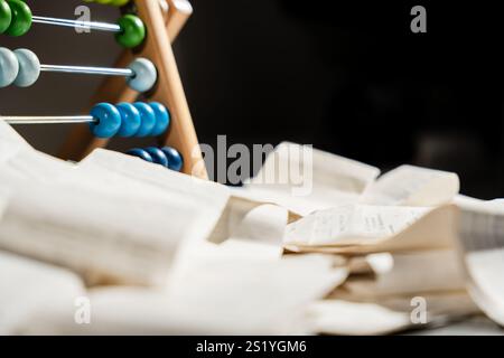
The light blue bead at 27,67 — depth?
44.5cm
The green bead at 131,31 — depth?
49.6cm
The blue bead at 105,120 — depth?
47.5cm
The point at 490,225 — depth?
29.6cm
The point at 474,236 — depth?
29.1cm
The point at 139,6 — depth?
50.3cm
